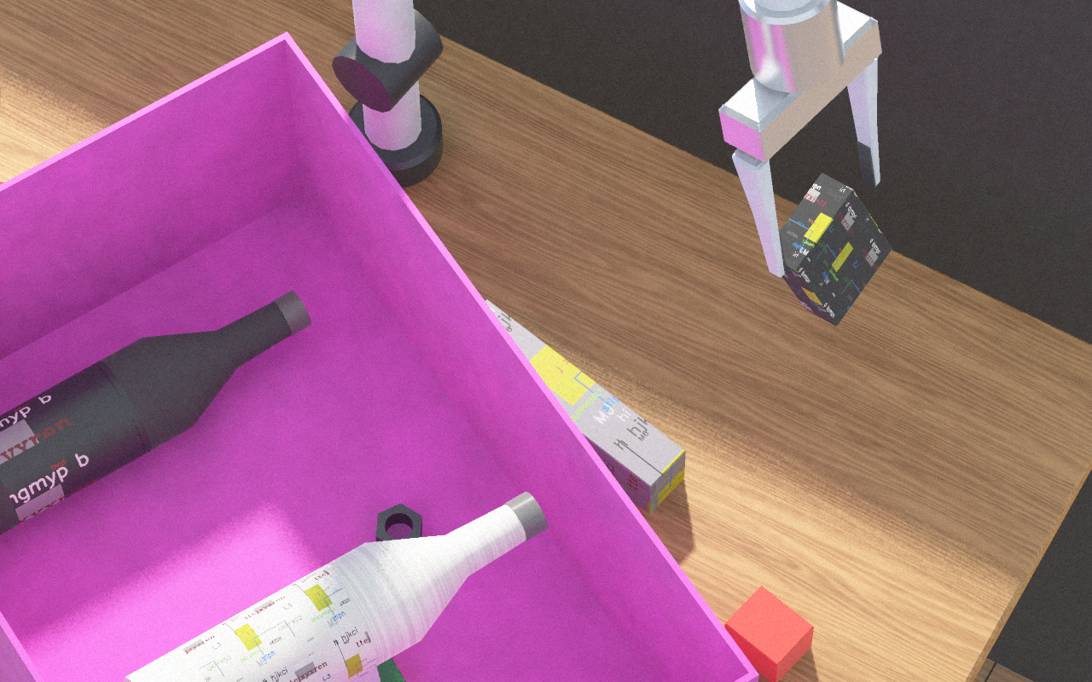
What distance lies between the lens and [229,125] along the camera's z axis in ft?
9.17

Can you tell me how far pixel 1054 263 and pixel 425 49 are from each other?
0.57 meters

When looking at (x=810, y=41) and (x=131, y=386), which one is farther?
(x=131, y=386)

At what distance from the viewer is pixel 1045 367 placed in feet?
9.39

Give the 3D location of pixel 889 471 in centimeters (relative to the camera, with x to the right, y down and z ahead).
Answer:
(25.3, 9.7, 282.2)

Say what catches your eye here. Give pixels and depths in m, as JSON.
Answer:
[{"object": "bottle", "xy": [349, 608], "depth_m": 2.529}, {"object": "box", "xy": [831, 249], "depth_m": 2.592}]

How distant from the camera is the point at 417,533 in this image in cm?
277.8

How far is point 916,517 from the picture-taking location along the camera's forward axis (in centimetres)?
280.4

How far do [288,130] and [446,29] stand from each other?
0.46m

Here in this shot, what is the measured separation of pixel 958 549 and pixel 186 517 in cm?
56.5

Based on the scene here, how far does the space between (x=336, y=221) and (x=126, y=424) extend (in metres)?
0.24

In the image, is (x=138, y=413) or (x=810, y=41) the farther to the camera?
(x=138, y=413)

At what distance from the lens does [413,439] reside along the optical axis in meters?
2.83

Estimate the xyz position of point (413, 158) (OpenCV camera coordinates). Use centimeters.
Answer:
(-10.1, -13.9, 291.3)

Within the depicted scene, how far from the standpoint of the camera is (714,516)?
280.5cm

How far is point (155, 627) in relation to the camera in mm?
2762

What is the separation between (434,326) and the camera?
9.128ft
